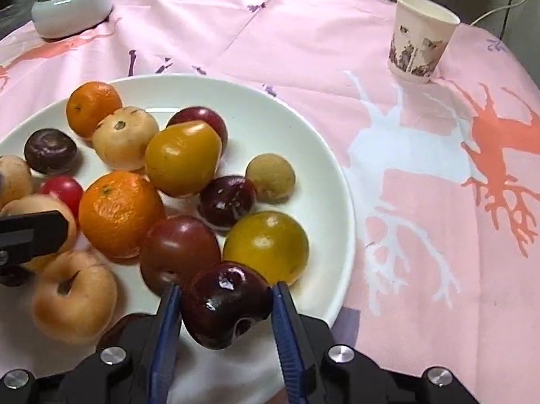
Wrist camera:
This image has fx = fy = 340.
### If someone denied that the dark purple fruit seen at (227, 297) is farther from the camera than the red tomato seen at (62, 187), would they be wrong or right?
Right

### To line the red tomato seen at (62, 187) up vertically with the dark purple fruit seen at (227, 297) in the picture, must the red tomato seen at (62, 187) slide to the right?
Yes

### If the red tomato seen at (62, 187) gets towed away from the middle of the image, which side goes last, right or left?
Right

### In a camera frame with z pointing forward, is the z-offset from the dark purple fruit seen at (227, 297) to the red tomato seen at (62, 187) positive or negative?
Positive

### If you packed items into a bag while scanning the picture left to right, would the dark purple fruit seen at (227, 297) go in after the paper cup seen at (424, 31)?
No

